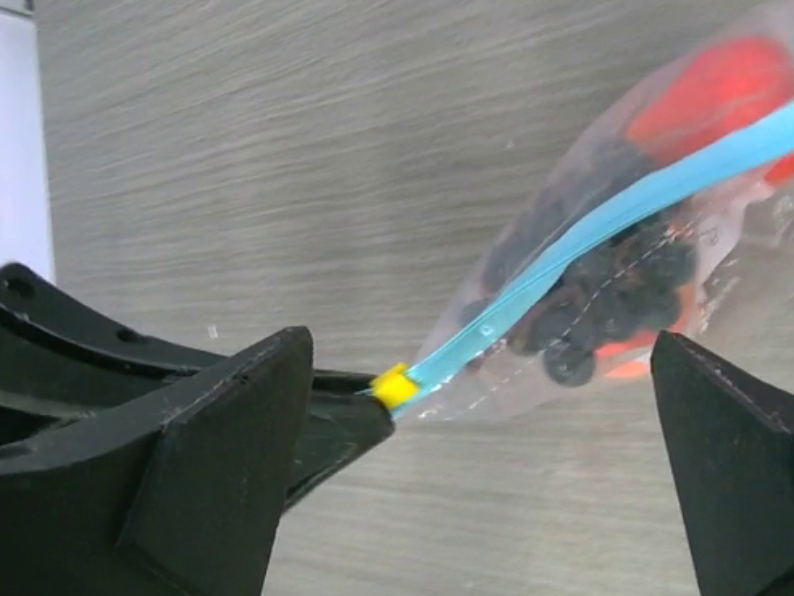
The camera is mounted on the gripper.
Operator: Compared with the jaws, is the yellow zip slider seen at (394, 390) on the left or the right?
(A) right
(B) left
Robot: B
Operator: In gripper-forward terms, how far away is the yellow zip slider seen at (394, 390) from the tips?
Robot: 1.3 centimetres.
